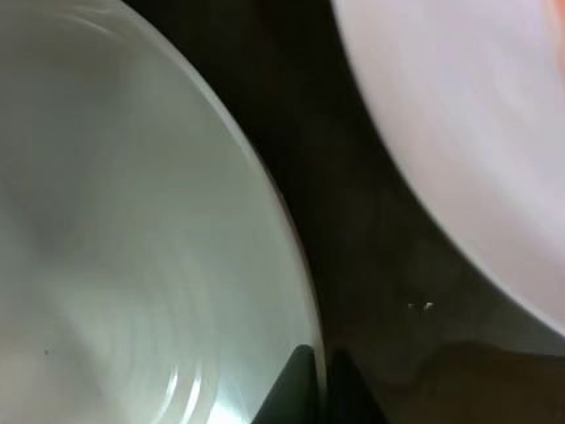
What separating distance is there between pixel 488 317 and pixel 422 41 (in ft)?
0.224

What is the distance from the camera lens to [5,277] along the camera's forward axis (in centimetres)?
15.8

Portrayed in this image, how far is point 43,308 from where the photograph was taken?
6.11 inches

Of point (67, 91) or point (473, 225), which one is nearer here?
point (473, 225)

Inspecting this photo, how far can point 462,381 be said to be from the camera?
10.7cm

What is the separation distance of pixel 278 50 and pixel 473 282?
76 millimetres

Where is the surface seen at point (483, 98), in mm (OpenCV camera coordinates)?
(42, -24, 84)

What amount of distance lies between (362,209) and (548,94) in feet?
0.160

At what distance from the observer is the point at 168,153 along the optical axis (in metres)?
0.122

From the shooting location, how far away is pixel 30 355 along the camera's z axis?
16.2cm

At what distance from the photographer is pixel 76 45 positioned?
4.78 inches

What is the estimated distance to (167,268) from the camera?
0.424 ft

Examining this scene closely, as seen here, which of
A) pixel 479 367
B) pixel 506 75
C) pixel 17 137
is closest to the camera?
pixel 506 75

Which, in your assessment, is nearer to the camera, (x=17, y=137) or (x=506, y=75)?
(x=506, y=75)

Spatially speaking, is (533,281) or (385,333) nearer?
(533,281)

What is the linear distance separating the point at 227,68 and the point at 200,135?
1.9 centimetres

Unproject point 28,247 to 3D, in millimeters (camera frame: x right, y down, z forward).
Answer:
(-85, 12, 151)

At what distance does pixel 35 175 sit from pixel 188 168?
0.055 metres

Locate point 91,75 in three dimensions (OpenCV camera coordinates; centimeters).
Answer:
(-5.3, -3.8, 12.3)

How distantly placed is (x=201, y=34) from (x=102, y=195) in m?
0.056

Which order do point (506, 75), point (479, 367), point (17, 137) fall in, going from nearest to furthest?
point (506, 75) < point (479, 367) < point (17, 137)

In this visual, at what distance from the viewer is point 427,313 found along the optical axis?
0.103 meters

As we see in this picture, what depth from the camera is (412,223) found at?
0.100 meters
